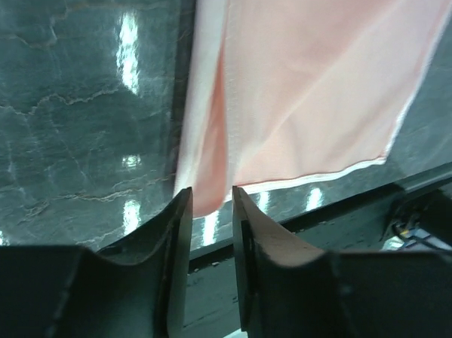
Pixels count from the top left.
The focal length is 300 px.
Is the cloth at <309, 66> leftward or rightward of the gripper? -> Right
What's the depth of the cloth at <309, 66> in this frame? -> 0.193m
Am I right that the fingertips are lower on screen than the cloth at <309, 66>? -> Yes
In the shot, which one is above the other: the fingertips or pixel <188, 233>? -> The fingertips
